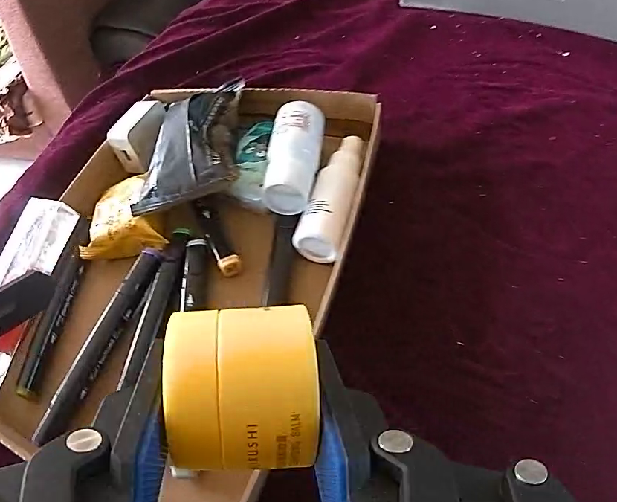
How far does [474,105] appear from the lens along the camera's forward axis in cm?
34.9

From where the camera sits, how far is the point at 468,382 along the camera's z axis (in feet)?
0.73

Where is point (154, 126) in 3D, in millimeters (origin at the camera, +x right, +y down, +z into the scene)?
(-118, -97, 333)

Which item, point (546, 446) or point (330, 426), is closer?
point (330, 426)

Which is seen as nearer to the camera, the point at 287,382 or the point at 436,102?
the point at 287,382

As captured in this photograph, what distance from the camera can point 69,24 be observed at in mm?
1132

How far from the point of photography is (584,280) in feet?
0.80

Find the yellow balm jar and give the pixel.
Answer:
(241, 399)

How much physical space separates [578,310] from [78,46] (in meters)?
1.45

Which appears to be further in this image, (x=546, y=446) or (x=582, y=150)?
(x=582, y=150)

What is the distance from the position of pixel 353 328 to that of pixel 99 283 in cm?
16.9

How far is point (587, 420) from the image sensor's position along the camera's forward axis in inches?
7.74

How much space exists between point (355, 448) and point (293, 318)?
3.7 cm

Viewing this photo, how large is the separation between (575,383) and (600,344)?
0.03m

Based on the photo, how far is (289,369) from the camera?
95 millimetres

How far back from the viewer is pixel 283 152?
10.79 inches

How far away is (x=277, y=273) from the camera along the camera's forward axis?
259 mm

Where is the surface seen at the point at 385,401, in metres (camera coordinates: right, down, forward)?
(0.041, 0.076, 0.223)
